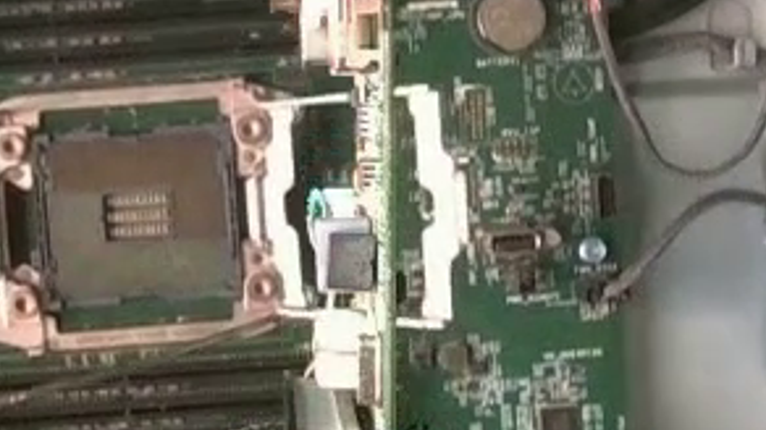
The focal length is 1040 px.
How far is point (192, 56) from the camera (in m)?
0.303
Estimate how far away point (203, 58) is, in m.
0.303
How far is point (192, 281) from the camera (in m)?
0.304
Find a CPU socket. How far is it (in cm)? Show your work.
Location: (140, 232)
Endpoints: (121, 90), (137, 347)
Size in the image = sqrt((137 - 121)^2 + (347 - 90)^2) = 257 px
True size: about 7.6 cm
Distance from the camera = focal length * true size / size in the image = 1040 * 7.6 / 257 = 30.8 cm
